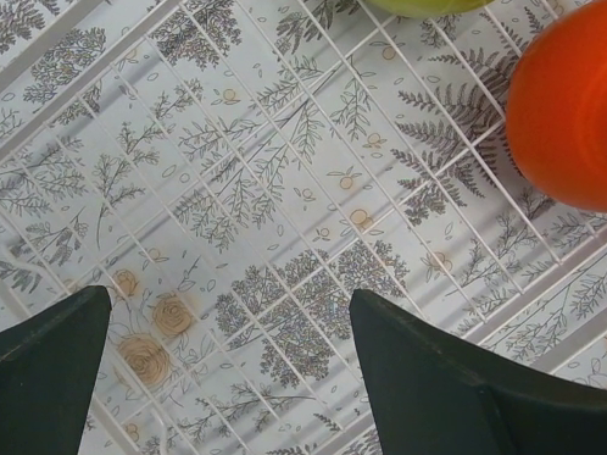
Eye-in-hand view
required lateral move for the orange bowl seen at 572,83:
right
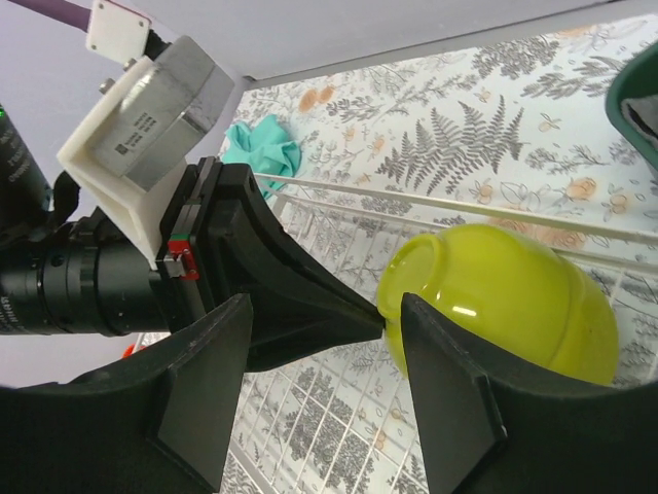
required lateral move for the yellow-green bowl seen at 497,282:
right
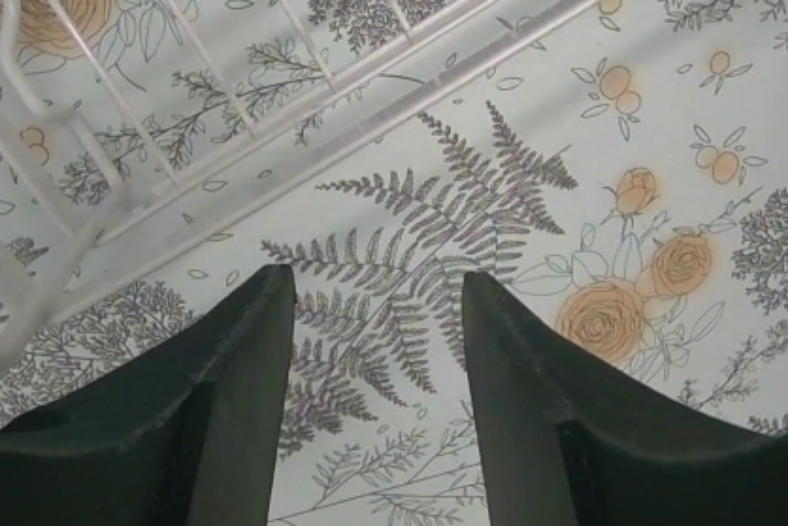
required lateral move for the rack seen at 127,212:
left
